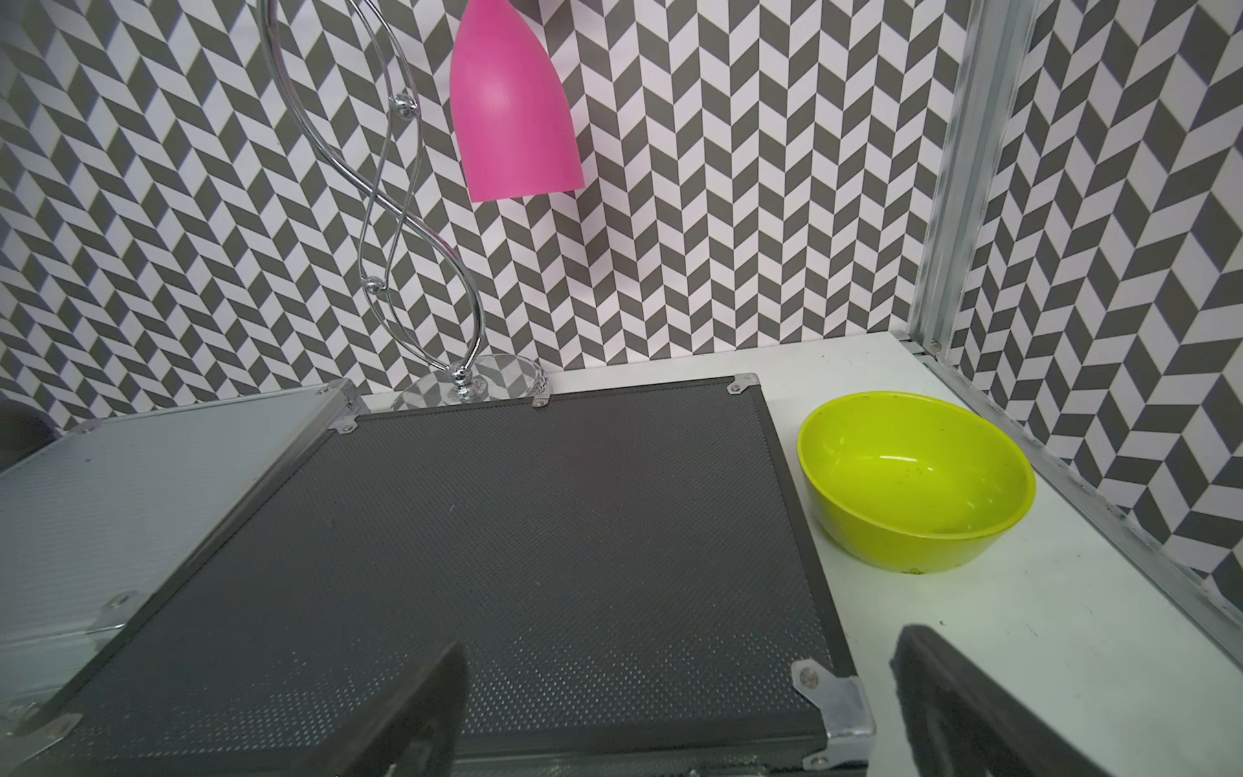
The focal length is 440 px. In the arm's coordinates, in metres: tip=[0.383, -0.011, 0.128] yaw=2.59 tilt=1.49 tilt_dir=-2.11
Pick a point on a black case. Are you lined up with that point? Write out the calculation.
Black case: pixel (503, 553)
Where the gripper would land if lowered vertically: below the image
Offset right in the image ~ -0.073 m
Offset up in the image ~ 0.085 m
Image right, in the arm's axes = (cos(yaw), sin(yaw)) = (cos(2.59), sin(2.59)) = (-0.852, 0.524)
Image up, in the arm's axes = (-sin(yaw), cos(yaw)) = (-0.524, -0.852)
Move = offset right * image right + offset up * image up = -0.073 * (-0.852, 0.524) + 0.085 * (-0.524, -0.852) = (0.018, -0.111) m
Goal = tip + move = (0.383, -0.011) + (0.018, -0.111) = (0.401, -0.122) m
Distance to move = sqrt(0.018**2 + (-0.111)**2) = 0.112 m
Lined up (within 0.02 m)? 0.112 >= 0.02, so no
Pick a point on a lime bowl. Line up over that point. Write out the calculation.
Lime bowl: pixel (914, 485)
Where the gripper would land if lowered vertically: below the image
Offset right in the image ~ 0.179 m
Offset up in the image ~ 0.179 m
Image right, in the arm's axes = (cos(yaw), sin(yaw)) = (cos(2.59), sin(2.59)) = (-0.852, 0.524)
Image up, in the arm's axes = (-sin(yaw), cos(yaw)) = (-0.524, -0.852)
Move = offset right * image right + offset up * image up = 0.179 * (-0.852, 0.524) + 0.179 * (-0.524, -0.852) = (-0.246, -0.059) m
Goal = tip + move = (0.383, -0.011) + (-0.246, -0.059) = (0.137, -0.070) m
Distance to move = sqrt((-0.246)**2 + (-0.059)**2) = 0.253 m
Lined up to begin with (within 0.02 m)? 0.253 >= 0.02, so no
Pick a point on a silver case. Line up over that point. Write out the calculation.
Silver case: pixel (134, 485)
Where the gripper would land if lowered vertically: below the image
Offset right in the image ~ -0.339 m
Offset up in the image ~ 0.156 m
Image right, in the arm's axes = (cos(yaw), sin(yaw)) = (cos(2.59), sin(2.59)) = (-0.852, 0.524)
Image up, in the arm's axes = (-sin(yaw), cos(yaw)) = (-0.524, -0.852)
Move = offset right * image right + offset up * image up = -0.339 * (-0.852, 0.524) + 0.156 * (-0.524, -0.852) = (0.207, -0.311) m
Goal = tip + move = (0.383, -0.011) + (0.207, -0.311) = (0.590, -0.322) m
Distance to move = sqrt(0.207**2 + (-0.311)**2) = 0.374 m
Lined up to begin with (within 0.02 m)? 0.374 >= 0.02, so no
